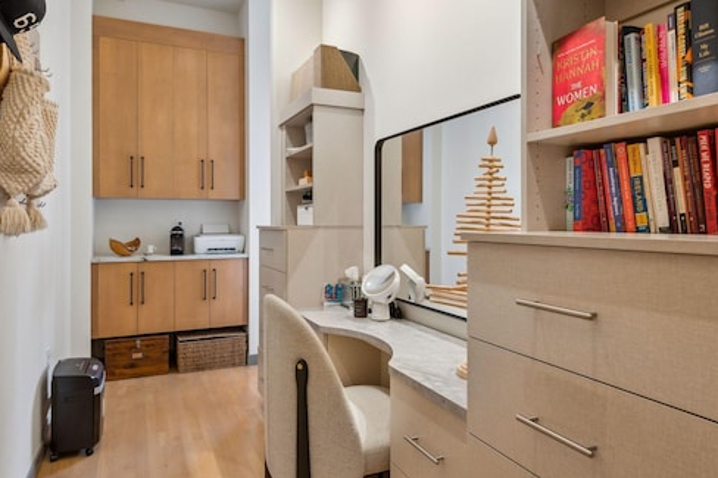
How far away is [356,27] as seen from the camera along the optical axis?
9.88 feet

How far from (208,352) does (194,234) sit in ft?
3.78

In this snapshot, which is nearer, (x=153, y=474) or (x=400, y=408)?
(x=400, y=408)

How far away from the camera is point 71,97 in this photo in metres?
3.61

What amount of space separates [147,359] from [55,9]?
2.65 m

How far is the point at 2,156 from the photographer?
1503 millimetres

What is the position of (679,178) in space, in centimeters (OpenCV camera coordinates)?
(67, -13, 105)

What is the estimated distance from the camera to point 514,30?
1.75m

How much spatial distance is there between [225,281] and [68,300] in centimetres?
121

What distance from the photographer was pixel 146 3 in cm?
439

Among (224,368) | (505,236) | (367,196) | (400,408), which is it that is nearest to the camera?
(505,236)

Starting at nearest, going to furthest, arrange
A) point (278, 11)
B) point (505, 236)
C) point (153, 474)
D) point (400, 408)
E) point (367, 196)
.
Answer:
point (505, 236)
point (400, 408)
point (153, 474)
point (367, 196)
point (278, 11)

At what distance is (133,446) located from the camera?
2.72m

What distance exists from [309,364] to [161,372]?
2992 millimetres

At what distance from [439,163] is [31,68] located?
165cm

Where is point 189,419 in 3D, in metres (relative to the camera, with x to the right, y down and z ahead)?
(-1.09, 1.15, 3.10)

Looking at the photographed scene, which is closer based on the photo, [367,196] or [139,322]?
[367,196]

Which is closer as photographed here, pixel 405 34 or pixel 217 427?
pixel 405 34

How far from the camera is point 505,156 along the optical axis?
1.83 metres

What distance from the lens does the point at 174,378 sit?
3.96m

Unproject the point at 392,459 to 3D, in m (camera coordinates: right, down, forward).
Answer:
(0.11, 0.74, 1.66)

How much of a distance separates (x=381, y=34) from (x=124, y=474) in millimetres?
2673

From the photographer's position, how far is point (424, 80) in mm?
2337
